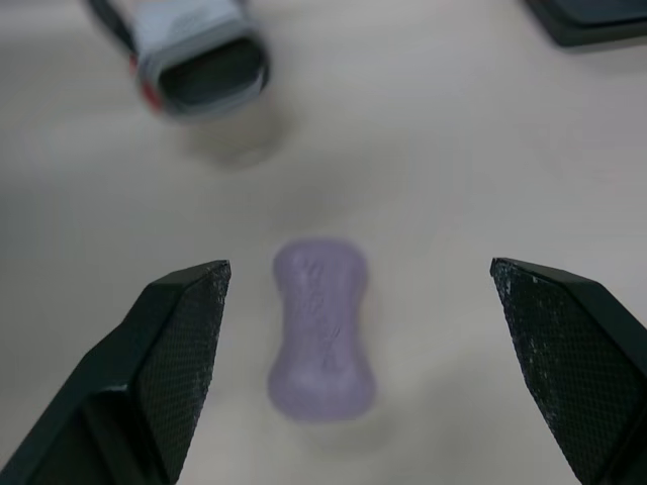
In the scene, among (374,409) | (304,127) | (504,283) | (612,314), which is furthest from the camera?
(304,127)

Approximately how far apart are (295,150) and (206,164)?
5.7 cm

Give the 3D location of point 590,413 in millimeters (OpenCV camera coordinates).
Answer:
(45, 29, 66)

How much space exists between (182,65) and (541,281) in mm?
180

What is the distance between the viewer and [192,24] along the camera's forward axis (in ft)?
0.600

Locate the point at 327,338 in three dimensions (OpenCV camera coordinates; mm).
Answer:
(0, 41, 170)

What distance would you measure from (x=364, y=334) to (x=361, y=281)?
0.084 ft

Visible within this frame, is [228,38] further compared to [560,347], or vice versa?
[228,38]

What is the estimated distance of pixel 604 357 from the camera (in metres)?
0.063

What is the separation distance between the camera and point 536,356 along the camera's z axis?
0.273 ft

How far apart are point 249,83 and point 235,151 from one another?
69 millimetres

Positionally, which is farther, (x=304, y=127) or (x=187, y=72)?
(x=304, y=127)

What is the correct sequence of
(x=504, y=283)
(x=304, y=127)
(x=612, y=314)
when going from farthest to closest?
(x=304, y=127) → (x=504, y=283) → (x=612, y=314)

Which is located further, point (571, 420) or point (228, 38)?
point (228, 38)

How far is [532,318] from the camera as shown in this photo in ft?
0.276

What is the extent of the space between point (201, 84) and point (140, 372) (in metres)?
0.166

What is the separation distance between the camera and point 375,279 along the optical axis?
0.204m

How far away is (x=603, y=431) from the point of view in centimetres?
6.3

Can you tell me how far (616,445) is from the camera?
6.1 centimetres

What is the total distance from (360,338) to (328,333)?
23 mm

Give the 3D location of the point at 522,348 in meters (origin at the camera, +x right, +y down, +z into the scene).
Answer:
(0.045, 0.024, 0.089)

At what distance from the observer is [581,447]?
0.225 ft

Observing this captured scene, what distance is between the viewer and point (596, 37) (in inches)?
12.07
